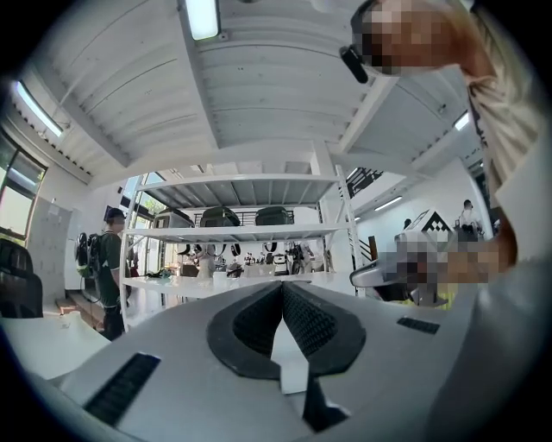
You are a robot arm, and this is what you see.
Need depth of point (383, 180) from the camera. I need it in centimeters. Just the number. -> 325.7
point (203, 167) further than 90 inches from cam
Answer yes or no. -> Yes
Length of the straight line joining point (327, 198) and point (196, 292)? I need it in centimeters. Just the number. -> 154.2
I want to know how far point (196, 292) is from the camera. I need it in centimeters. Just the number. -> 69.9
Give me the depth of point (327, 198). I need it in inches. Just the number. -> 58.3
